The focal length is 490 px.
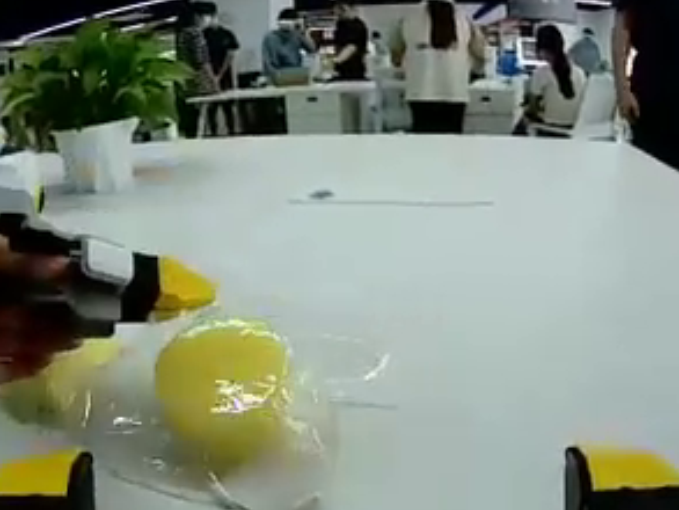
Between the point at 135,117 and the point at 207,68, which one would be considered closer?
the point at 135,117

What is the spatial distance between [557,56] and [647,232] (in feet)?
8.053

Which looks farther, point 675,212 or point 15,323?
point 675,212

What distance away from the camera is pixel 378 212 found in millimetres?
638

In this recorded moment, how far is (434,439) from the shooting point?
10.23 inches

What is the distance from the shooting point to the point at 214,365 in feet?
0.852

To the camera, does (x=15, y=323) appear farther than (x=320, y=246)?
No

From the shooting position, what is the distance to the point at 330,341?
0.359 meters

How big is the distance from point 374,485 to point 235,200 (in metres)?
0.554

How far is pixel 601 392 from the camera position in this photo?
277 mm

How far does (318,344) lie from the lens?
1.172 ft

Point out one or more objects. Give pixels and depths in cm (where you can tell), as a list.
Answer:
- pale yellow block (61, 383): 28.2 cm
- yellow silicone ball (221, 383): 25.5 cm
- potted plant (103, 86): 74.8 cm
- small white block (258, 499): 22.4 cm
- clear plastic bag (281, 402)
- white table (557, 297): 39.8 cm

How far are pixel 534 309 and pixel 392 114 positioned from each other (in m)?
3.120

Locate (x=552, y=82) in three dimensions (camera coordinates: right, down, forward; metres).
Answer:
(1.269, -1.015, 2.573)

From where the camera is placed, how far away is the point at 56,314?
246 millimetres

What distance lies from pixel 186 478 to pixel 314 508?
72 millimetres

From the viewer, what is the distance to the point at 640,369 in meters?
0.292

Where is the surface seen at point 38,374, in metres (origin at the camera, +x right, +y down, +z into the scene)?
(-0.183, 0.074, 0.251)
